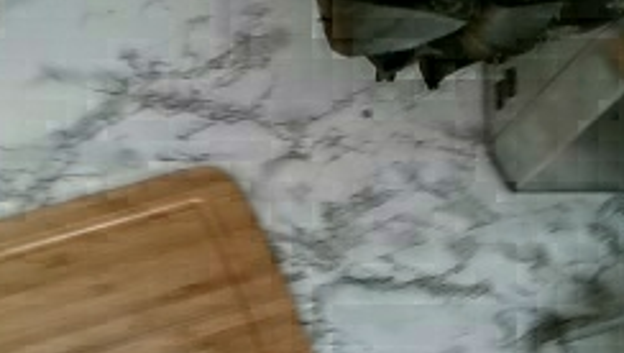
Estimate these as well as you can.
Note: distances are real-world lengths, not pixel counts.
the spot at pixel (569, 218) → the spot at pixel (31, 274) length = 12.1 in
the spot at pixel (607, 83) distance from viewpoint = 13.5 in
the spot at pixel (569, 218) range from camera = 18.5 in
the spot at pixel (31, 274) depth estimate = 16.3 in
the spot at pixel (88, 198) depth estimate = 17.0 in
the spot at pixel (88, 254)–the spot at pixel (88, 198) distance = 1.3 in
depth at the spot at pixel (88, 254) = 16.6 in
